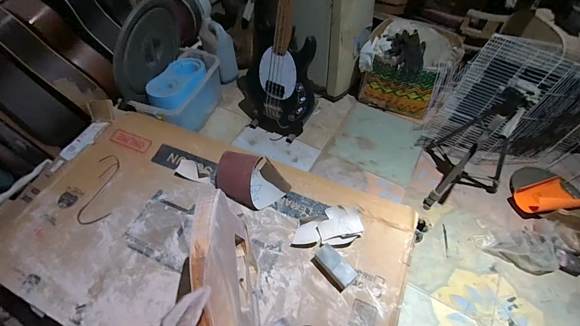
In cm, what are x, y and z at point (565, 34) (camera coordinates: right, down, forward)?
(98.9, -46.4, 107.0)

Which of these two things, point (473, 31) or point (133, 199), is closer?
point (133, 199)

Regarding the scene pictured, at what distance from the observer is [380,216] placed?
0.708m

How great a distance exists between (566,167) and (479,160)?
14.07 inches

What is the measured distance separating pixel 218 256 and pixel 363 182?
938 millimetres

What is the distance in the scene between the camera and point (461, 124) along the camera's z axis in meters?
1.207

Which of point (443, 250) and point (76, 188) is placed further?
point (443, 250)

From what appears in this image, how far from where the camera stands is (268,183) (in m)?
0.761

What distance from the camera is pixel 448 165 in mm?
1301

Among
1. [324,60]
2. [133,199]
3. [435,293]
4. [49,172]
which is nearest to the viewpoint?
[133,199]

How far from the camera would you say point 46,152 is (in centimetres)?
118.5

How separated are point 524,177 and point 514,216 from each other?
219 millimetres

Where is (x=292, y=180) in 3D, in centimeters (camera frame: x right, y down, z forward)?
(0.5, 4.3, 75.5)

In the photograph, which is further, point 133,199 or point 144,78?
point 144,78

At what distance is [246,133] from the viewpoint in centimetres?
142.3

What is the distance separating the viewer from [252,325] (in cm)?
50.2

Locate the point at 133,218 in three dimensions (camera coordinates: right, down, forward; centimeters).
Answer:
(-38.7, 13.6, 73.6)

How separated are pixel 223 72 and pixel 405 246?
1.244 meters

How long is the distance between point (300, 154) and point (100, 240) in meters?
0.847

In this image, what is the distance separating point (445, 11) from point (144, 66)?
1.400 meters

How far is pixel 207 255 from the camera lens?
15.52 inches

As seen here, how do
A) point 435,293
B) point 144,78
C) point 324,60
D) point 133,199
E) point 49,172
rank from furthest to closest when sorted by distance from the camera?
point 324,60 → point 144,78 → point 435,293 → point 49,172 → point 133,199

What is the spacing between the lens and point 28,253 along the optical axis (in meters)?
0.687
